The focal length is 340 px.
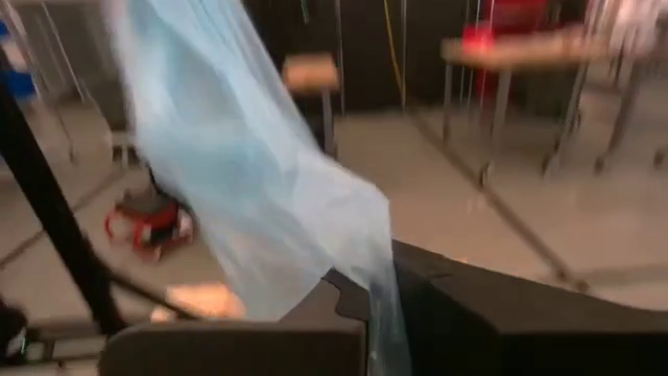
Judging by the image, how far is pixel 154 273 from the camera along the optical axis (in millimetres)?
2101

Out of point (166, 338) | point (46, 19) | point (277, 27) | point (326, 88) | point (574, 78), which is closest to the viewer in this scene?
point (166, 338)

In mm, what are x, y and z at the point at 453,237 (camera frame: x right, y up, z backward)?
(791, -316, -2250)

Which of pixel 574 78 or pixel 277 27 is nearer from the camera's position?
pixel 277 27

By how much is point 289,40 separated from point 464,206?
2.436m

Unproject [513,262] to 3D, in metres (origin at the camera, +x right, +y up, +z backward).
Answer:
(1.061, -0.432, -2.000)

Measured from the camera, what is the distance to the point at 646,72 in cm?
246.6

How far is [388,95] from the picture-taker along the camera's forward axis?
15.112 ft

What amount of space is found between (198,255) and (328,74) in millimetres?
1497

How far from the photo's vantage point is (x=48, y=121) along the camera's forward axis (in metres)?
4.076

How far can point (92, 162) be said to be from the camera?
3904 millimetres

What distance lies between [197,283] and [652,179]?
3568 millimetres

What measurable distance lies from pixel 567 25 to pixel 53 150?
19.847ft

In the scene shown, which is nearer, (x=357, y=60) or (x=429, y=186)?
(x=429, y=186)

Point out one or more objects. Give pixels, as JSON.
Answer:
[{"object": "blue film", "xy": [261, 187]}]

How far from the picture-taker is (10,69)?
10.833 ft

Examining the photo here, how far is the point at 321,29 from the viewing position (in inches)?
167.02

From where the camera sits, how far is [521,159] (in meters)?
3.189
